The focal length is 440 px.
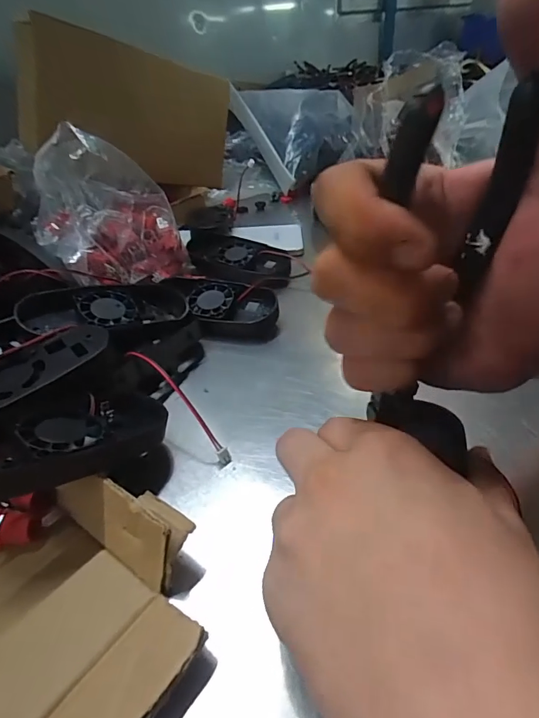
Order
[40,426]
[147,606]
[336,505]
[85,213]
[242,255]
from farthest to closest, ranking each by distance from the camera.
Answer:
[242,255]
[85,213]
[40,426]
[147,606]
[336,505]

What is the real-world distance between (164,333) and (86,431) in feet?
0.366

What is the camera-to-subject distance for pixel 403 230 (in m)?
0.130

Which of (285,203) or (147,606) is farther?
(285,203)

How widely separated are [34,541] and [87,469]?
4.6 centimetres

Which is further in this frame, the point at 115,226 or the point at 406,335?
the point at 115,226

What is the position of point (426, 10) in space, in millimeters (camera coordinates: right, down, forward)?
(497, -1105, 1406)

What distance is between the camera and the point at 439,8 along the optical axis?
1453mm

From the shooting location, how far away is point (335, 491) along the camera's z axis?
14.5 centimetres

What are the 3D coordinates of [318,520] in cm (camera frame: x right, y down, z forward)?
(1.5, 5.1, 14.0)

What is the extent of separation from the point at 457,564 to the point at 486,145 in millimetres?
750

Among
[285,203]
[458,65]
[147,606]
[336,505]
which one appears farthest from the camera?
[458,65]

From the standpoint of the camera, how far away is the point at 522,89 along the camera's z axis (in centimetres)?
13.0

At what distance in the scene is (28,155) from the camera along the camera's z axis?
1.547 ft

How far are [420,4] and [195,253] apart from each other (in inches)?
57.83

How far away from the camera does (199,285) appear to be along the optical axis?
15.35 inches

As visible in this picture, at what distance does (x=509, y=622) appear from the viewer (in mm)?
112

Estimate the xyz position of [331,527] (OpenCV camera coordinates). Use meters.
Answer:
(0.019, 0.051, 0.135)

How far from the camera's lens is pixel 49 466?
0.198 meters

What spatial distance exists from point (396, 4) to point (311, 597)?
1612 millimetres

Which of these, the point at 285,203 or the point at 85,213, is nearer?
the point at 85,213

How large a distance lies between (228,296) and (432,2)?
5.278 ft

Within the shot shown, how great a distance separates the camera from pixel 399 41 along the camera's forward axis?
4.507 ft
